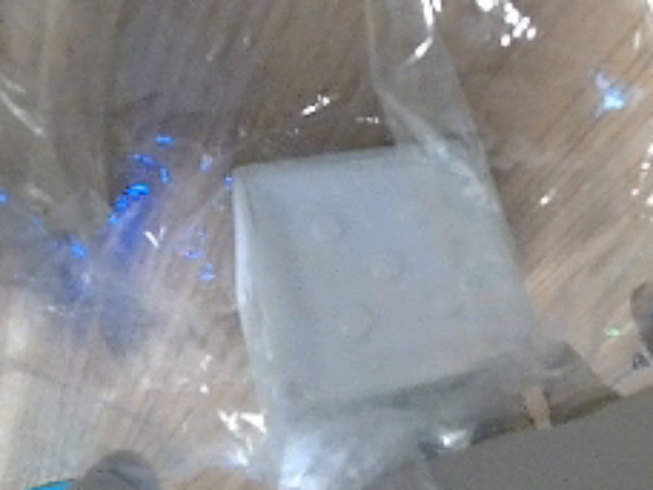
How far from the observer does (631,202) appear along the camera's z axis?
0.201 metres

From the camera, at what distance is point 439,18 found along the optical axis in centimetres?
11.9

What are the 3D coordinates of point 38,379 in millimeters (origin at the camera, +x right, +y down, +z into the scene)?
(-79, 35, 189)

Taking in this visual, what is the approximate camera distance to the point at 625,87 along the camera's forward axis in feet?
0.496

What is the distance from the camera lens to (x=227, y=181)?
0.459 ft

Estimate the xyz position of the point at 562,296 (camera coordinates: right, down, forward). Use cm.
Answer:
(9.9, 2.0, 25.4)

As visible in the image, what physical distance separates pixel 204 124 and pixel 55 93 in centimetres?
2.5

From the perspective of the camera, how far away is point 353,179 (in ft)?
0.409

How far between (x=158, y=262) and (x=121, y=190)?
28 mm

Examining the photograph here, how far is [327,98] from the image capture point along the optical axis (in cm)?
12.8

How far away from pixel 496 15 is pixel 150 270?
0.316ft

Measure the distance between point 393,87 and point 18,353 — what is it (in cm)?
11.6

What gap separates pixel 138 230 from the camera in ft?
0.481

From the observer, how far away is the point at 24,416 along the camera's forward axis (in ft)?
0.671

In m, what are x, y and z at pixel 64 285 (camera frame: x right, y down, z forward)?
(-0.059, 0.009, 0.156)

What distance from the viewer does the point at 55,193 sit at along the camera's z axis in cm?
13.1
